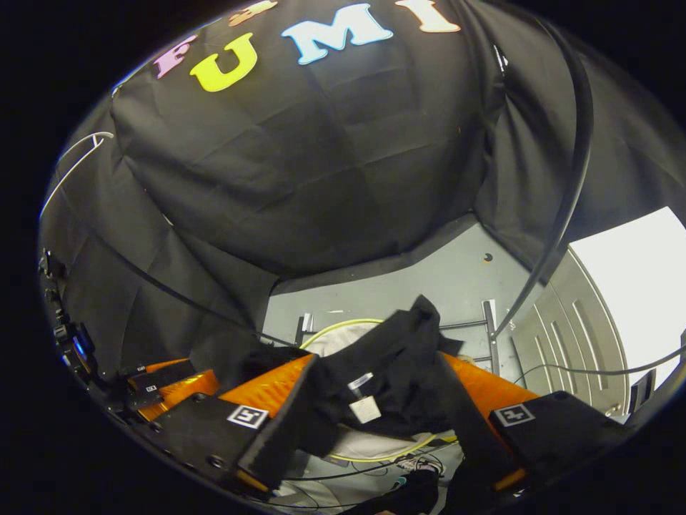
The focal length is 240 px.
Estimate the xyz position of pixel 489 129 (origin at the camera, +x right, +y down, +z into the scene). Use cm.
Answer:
(58.1, -62.5, 66.6)

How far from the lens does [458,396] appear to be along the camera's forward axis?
0.261ft

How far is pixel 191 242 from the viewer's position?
37.75 inches

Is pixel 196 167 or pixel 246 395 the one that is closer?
pixel 246 395

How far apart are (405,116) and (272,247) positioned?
2.843 feet

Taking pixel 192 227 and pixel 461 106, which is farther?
pixel 192 227

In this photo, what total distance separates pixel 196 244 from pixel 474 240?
141.5cm

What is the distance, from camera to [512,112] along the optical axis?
52.3cm

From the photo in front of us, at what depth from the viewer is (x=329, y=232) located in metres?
1.05

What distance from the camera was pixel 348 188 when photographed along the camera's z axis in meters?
0.88

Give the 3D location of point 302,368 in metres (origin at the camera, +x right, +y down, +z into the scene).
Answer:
(-0.026, 0.073, 0.118)

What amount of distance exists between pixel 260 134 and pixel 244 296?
1.00 metres

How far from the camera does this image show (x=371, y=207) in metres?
0.95

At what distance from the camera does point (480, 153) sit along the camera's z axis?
2.548 feet

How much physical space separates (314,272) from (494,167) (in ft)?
3.60

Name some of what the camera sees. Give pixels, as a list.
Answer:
- laundry hamper (340, 330)
- small white tag (365, 409)

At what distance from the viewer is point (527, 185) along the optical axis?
672mm

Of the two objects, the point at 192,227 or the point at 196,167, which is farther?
the point at 192,227
